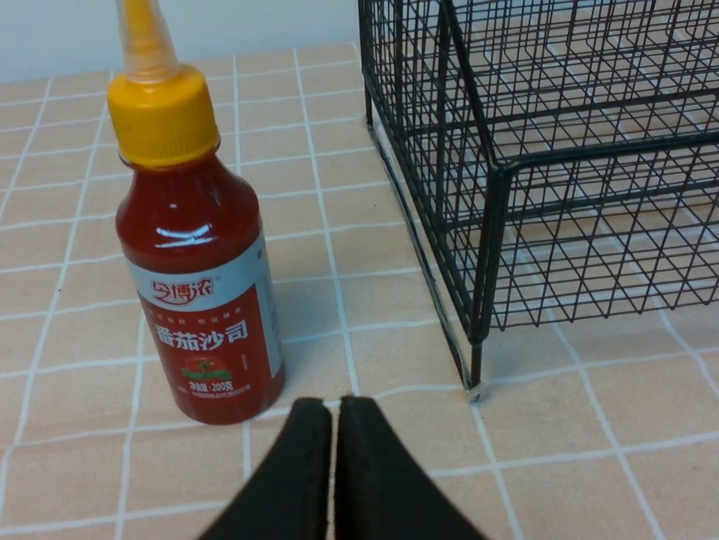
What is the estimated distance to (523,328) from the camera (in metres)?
0.318

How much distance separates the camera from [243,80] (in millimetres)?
517

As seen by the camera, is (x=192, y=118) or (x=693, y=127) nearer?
(x=192, y=118)

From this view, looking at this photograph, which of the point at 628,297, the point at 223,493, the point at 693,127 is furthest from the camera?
the point at 693,127

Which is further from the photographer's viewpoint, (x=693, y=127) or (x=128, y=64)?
(x=693, y=127)

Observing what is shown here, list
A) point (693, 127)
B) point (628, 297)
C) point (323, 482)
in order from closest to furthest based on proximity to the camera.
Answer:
point (323, 482)
point (628, 297)
point (693, 127)

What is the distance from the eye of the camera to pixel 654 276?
319mm

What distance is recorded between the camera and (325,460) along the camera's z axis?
0.301 feet

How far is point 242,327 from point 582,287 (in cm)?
17.5

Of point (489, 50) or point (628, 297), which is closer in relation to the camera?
point (628, 297)

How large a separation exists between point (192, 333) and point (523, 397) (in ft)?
0.465

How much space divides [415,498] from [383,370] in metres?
0.220

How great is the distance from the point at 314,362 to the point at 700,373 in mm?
165

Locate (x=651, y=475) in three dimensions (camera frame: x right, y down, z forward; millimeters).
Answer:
(109, 77, 262)

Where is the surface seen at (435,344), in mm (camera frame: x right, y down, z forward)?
(35, 34, 313)

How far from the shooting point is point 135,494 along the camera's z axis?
0.258m

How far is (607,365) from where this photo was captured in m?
0.301

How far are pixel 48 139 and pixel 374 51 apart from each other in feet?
0.769

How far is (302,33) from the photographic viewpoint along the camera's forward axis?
0.549 m

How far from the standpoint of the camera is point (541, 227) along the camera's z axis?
14.66 inches

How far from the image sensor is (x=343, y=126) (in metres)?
0.460

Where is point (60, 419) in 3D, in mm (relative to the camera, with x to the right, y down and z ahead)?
(-129, 65, 286)

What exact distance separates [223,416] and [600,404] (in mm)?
155
